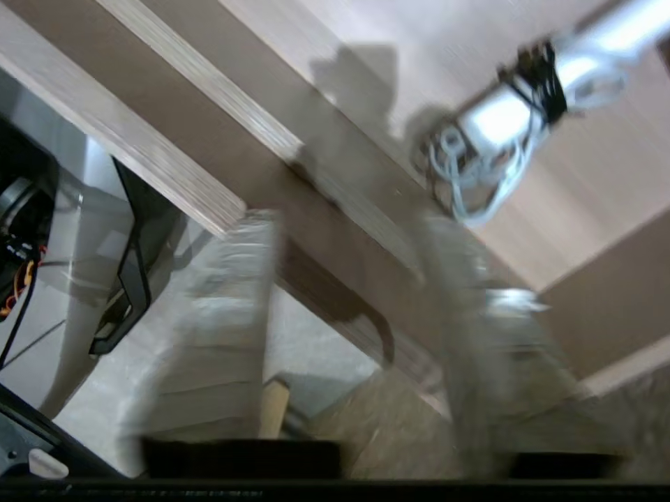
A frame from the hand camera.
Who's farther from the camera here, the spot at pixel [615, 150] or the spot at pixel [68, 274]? the spot at pixel [68, 274]
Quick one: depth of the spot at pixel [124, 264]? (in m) around 0.534 meters
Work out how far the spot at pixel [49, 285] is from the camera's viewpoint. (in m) around 0.536 meters
